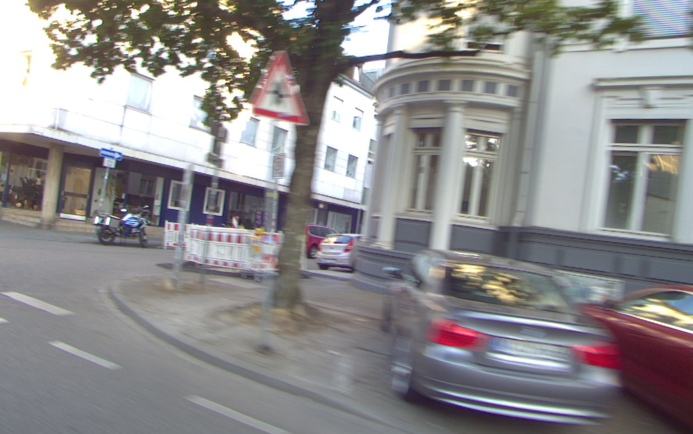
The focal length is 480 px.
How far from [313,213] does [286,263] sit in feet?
2.71

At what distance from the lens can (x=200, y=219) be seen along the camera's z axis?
23.9m

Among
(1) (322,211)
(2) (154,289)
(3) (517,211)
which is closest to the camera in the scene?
(2) (154,289)

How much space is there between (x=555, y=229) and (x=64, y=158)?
20.3m

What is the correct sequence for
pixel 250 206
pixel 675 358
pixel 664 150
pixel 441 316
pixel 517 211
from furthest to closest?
1. pixel 250 206
2. pixel 517 211
3. pixel 664 150
4. pixel 675 358
5. pixel 441 316

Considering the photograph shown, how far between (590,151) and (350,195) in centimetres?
2494

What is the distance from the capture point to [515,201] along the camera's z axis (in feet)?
35.6

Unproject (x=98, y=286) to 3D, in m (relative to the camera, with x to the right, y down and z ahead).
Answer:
(-4.47, 1.22, 8.59)

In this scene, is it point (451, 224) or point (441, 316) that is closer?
point (441, 316)

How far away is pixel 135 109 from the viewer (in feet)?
67.7

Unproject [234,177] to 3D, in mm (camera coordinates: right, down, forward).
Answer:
(-5436, -1842, 23323)

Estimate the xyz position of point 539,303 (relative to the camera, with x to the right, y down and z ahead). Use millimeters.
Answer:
(1808, 786, 4439)

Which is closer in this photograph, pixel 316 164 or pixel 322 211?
pixel 316 164

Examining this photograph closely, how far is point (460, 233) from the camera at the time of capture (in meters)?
11.1

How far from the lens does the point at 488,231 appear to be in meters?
11.1

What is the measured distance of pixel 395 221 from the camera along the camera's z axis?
11.9 meters

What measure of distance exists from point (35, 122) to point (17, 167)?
13.8 feet

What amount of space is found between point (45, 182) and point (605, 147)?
22.5m

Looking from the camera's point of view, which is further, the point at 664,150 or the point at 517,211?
the point at 517,211

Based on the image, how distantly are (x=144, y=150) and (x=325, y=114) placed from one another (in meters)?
16.4

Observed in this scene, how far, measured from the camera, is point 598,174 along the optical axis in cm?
952

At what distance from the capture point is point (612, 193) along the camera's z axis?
11.3 meters

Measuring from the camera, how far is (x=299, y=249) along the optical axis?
7147mm
